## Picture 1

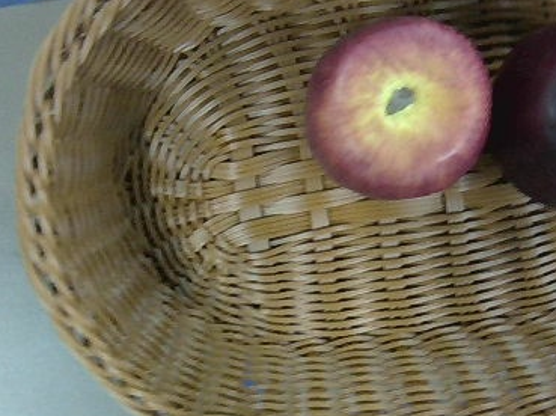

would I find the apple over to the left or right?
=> Right.
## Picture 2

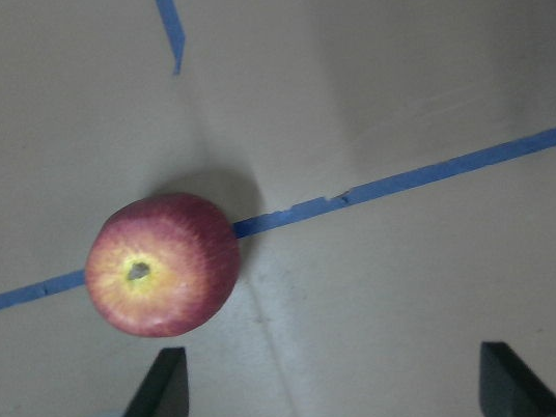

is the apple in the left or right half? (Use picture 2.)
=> Left.
